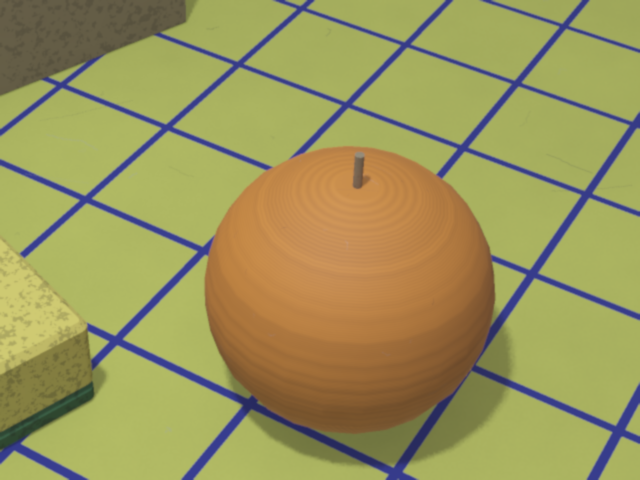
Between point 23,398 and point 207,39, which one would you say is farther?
point 207,39

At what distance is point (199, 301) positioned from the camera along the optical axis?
0.42 meters

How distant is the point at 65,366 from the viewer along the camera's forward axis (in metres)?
0.37

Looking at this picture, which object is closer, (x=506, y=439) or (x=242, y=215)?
(x=242, y=215)

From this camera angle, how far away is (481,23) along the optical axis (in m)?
0.55

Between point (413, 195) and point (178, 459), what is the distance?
0.324ft

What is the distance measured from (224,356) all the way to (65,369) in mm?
45

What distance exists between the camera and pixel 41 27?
1.608 ft

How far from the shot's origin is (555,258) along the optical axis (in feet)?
1.45

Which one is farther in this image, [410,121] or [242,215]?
[410,121]

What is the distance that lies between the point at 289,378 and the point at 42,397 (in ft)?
0.24

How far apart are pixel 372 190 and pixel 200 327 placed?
0.09 m

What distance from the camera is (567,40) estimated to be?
53.8cm

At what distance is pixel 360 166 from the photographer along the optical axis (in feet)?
1.13

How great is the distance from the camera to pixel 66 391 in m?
0.38

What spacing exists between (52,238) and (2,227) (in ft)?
0.06

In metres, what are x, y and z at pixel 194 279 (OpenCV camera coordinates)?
(-0.040, 0.012, 0.428)

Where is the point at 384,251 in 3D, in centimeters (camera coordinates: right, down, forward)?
(1.6, 0.3, 33.8)

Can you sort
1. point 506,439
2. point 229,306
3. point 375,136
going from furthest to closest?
point 375,136 > point 506,439 > point 229,306

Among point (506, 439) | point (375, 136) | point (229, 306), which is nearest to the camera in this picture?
point (229, 306)

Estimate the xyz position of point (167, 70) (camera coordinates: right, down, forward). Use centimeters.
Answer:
(-5.8, -6.4, 51.2)

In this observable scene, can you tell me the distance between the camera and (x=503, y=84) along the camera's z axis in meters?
0.51
